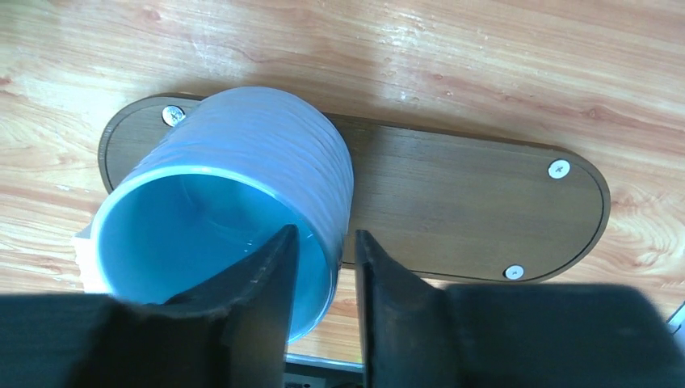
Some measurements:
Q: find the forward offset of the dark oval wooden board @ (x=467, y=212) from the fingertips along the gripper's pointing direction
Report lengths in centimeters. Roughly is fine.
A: Something like 5cm.
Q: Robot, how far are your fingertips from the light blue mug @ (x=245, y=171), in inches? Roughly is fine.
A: Distance is 2in.
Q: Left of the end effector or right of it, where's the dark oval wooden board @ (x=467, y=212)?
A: Should be right.
